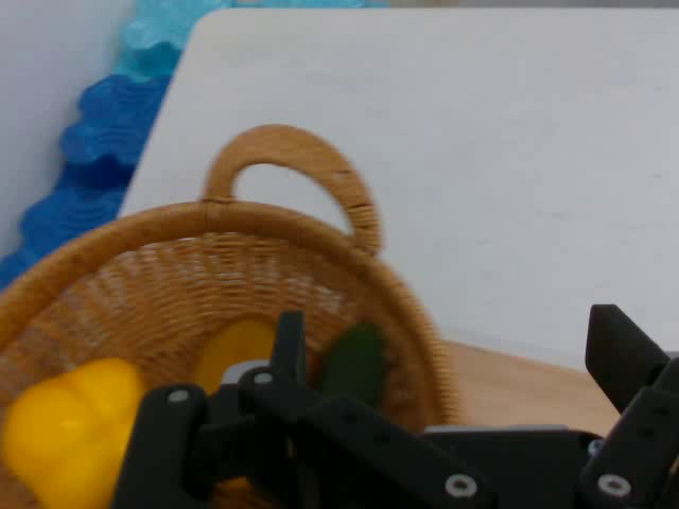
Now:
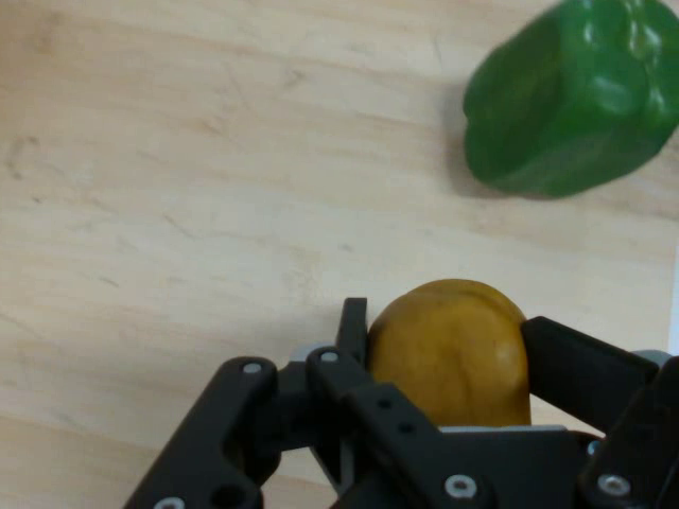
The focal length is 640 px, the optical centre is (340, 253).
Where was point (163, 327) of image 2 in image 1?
out of view
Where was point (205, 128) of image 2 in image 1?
out of view
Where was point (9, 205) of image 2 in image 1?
out of view
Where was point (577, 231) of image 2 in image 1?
out of view
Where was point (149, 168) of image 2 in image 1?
out of view
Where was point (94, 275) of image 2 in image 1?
out of view
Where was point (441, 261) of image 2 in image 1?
out of view
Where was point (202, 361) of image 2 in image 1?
out of view
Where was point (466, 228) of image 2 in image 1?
out of view
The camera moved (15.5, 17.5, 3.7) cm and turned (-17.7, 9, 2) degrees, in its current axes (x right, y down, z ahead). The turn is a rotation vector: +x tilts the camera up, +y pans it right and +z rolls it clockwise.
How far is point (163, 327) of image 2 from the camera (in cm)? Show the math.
In image 1: out of view, so can't triangulate
Depth by eye ≈ 27.0 cm
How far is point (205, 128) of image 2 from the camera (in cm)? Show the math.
In image 1: out of view, so can't triangulate
Depth by eye ≈ 29.2 cm
